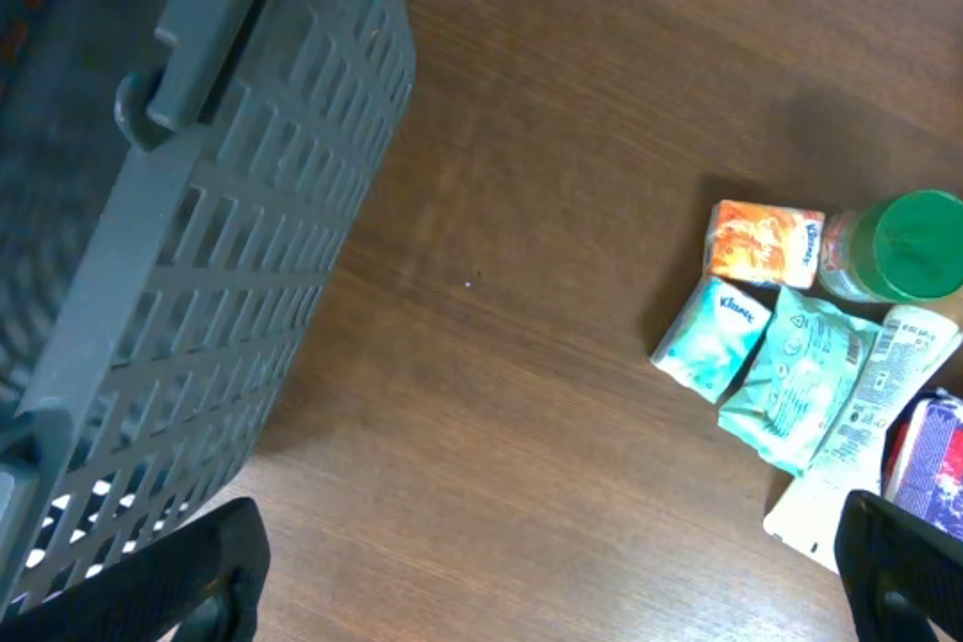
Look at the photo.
Lateral offset direction of the grey basket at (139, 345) relative to the TCP: left or right?
left
would 2.4 inches of forward travel leave the gripper short of the grey basket
yep
Lateral shift needed to align the end effector with the crinkled packet at (778, 412) in inches?
right by 5.8 inches
How far forward along the gripper's pointing direction does the crinkled packet at (778, 412) sit relative to the gripper's fingertips in inches?
9.7 inches
